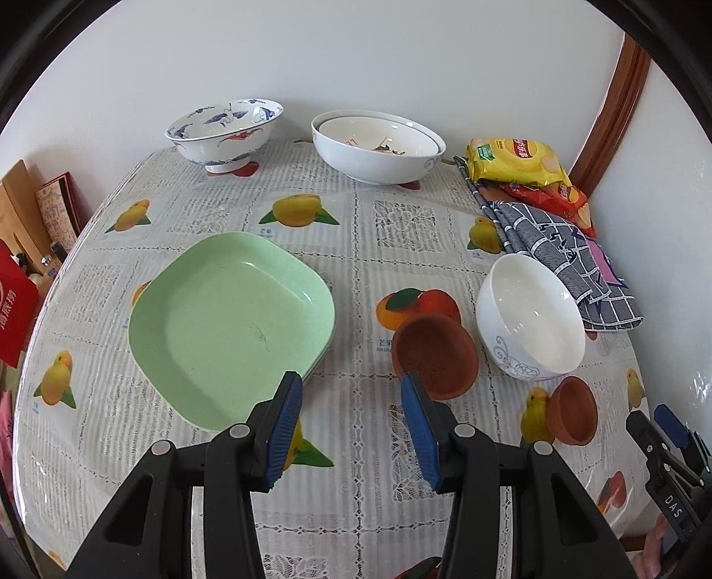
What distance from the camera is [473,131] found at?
0.419 m

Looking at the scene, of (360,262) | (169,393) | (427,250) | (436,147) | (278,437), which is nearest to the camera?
(278,437)

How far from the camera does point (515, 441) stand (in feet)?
0.622

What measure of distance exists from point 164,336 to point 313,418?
135mm

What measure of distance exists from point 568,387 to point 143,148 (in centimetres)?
78.5

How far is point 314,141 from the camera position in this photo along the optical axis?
0.314 m

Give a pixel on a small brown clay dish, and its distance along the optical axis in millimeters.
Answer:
(572,417), 189 millimeters

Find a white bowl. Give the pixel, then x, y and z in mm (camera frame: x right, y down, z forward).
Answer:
[532,316], at (187, 7, 239)

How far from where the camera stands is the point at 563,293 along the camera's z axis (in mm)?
220

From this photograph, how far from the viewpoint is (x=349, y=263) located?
269mm

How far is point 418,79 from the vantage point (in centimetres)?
34.1

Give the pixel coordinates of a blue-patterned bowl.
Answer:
[225,129]

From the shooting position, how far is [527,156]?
0.335 meters

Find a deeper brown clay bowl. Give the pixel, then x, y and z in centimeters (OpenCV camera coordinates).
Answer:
(434, 356), at (6.6, 3.7, 21.1)

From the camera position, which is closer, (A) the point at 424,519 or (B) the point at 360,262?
(A) the point at 424,519

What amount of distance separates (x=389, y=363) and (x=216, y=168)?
0.363m

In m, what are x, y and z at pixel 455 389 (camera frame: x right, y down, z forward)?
(0.076, 0.058, 0.184)

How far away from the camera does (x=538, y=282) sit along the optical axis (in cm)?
23.3

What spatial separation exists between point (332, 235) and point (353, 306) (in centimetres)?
9.2

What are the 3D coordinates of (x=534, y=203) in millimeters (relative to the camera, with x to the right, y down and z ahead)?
(322, -188, 377)

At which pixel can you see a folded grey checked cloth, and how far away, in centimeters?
(565, 250), 30.1 centimeters

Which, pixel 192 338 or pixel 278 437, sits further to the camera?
pixel 192 338

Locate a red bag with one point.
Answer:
(14, 307)
